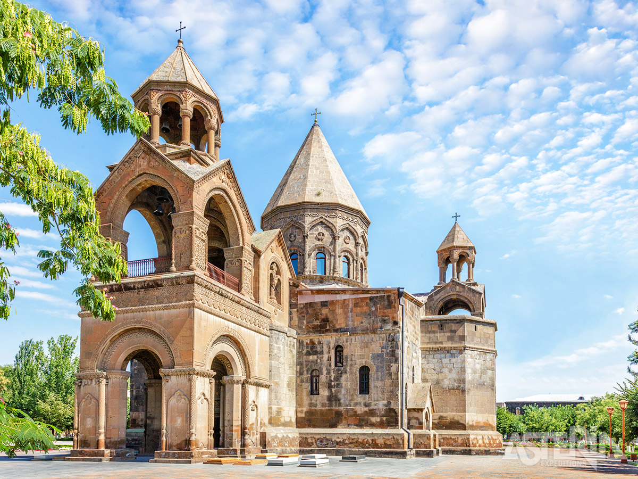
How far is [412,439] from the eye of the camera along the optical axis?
22406 millimetres

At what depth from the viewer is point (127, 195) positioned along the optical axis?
19.2 meters

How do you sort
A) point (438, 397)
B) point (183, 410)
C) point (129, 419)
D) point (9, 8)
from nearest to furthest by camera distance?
1. point (9, 8)
2. point (183, 410)
3. point (129, 419)
4. point (438, 397)

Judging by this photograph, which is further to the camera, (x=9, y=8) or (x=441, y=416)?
(x=441, y=416)

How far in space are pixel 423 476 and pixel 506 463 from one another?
7161 millimetres

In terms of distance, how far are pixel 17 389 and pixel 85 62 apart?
3759 cm

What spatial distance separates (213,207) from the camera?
2127 centimetres

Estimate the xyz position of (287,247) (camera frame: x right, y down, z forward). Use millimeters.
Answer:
(-1533, 399, 28984)

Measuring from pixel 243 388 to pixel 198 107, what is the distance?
9749 millimetres

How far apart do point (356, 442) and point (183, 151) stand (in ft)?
39.9

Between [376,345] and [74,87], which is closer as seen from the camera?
[74,87]

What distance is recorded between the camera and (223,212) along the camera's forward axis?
20.5m

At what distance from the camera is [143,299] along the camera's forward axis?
1788 cm

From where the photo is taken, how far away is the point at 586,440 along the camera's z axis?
222ft

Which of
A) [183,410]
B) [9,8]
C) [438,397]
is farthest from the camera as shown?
[438,397]

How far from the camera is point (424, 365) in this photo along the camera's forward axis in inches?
1050

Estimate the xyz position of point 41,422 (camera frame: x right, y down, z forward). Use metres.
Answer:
(-2.53, 1.66, 5.45)

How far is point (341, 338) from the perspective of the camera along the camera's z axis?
928 inches

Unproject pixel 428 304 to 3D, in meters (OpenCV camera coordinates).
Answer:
(6.01, 3.58, 32.91)

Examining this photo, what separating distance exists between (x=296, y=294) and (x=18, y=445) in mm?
19746

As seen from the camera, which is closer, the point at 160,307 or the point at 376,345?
the point at 160,307

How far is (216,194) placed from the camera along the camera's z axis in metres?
19.6

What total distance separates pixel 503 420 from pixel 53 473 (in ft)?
152
